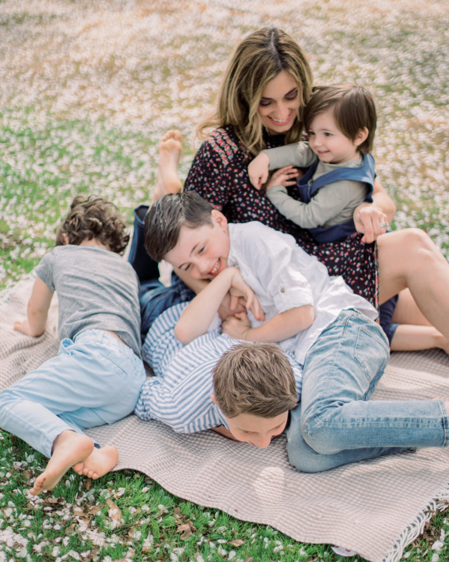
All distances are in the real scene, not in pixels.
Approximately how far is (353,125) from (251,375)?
1.91 meters

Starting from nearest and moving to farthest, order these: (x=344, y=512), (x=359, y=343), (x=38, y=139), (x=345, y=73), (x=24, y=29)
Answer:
1. (x=344, y=512)
2. (x=359, y=343)
3. (x=38, y=139)
4. (x=345, y=73)
5. (x=24, y=29)

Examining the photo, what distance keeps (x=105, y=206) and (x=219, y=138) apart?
0.99 metres

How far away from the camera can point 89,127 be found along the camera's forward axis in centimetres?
923

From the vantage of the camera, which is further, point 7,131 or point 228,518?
point 7,131

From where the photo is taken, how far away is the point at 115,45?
13398mm

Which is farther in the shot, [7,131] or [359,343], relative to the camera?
[7,131]

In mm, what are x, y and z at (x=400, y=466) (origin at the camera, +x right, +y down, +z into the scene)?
(915, 964, 3016)

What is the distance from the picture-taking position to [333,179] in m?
3.85

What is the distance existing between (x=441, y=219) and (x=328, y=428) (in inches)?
164

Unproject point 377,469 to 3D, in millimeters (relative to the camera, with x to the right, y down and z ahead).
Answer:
(798, 978, 3021)

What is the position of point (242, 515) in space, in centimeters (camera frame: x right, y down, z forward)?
(9, 115, 285)

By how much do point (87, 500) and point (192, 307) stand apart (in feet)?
4.10

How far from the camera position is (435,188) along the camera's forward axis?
7191mm

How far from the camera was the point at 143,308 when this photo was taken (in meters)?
4.19

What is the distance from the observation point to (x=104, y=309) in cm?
360

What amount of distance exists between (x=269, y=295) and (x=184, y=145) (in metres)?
5.52

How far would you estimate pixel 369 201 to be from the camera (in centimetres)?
397

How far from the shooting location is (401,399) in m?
3.55

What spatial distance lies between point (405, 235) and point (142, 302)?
1878 millimetres

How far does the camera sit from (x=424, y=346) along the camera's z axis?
3.98m

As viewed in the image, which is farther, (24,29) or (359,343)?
(24,29)

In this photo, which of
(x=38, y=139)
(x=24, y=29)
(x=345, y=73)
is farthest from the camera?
(x=24, y=29)
